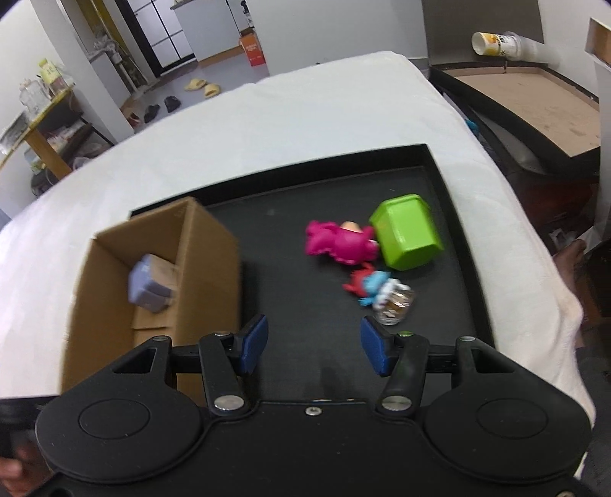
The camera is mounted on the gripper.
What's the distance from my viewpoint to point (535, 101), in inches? 14.2 in
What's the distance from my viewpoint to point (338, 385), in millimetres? 206 mm
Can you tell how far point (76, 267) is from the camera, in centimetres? 37.0 cm
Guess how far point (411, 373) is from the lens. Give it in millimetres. 69 mm
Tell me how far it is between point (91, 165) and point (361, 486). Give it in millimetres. 876 mm
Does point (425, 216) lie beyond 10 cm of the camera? yes
